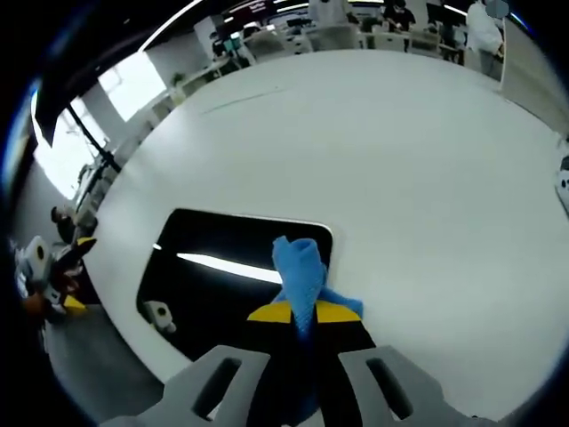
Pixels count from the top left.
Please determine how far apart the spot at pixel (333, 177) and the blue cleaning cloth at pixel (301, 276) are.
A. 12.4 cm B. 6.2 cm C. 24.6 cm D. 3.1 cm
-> A
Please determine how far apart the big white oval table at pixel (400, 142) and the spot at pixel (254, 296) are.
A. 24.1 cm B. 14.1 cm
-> A
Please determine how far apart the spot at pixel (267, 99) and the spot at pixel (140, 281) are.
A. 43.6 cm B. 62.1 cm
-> A
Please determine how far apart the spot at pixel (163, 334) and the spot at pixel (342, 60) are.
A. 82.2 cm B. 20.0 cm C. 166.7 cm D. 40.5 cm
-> A
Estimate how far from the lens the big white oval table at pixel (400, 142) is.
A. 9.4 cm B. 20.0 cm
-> B
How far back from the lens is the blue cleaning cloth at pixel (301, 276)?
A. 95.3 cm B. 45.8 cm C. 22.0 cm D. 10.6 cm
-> D
